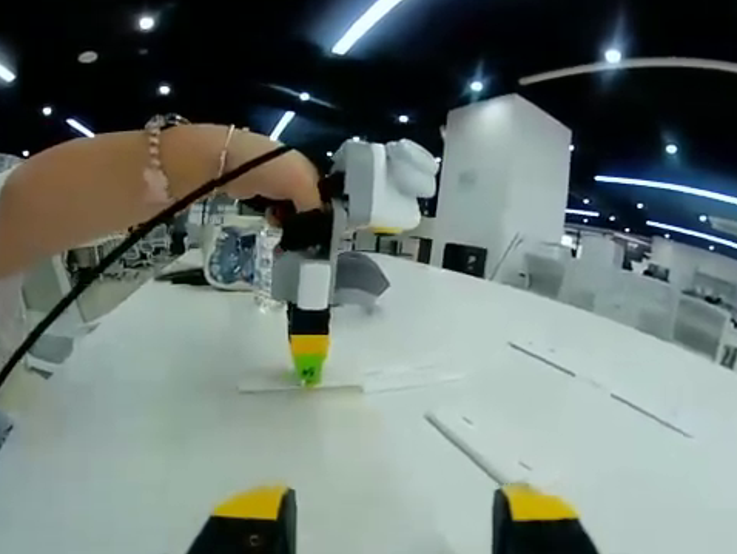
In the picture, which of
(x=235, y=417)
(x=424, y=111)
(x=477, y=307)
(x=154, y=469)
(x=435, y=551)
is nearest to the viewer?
(x=435, y=551)

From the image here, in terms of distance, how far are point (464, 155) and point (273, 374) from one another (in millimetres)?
3179

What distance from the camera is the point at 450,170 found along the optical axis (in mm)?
3162

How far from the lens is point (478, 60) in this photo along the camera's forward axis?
2383 millimetres

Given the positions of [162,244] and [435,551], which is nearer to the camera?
[435,551]

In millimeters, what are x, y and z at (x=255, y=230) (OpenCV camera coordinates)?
(-216, -94, 596)

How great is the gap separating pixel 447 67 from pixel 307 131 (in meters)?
2.33

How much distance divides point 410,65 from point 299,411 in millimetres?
3301

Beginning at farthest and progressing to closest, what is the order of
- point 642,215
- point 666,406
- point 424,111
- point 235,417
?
point 642,215 → point 424,111 → point 666,406 → point 235,417

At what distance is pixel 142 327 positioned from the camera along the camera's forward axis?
1.147ft

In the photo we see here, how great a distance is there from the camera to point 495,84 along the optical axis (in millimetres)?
2607

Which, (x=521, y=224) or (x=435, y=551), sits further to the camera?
(x=521, y=224)

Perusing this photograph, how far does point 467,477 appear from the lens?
0.528 ft

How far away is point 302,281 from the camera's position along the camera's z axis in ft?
0.78

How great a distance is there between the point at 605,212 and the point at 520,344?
578.2cm

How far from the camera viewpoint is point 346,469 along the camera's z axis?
164 millimetres

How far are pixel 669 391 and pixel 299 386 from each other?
1.621 ft

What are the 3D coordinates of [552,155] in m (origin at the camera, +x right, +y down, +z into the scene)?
(1.775, -1.302, 2.729)

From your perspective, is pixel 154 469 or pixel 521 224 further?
pixel 521 224

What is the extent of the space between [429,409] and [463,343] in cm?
20.0

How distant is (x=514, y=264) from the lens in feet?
8.50

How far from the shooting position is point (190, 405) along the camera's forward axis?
20.6 cm

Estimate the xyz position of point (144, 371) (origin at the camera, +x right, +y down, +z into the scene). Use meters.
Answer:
(-0.213, 0.076, 0.244)
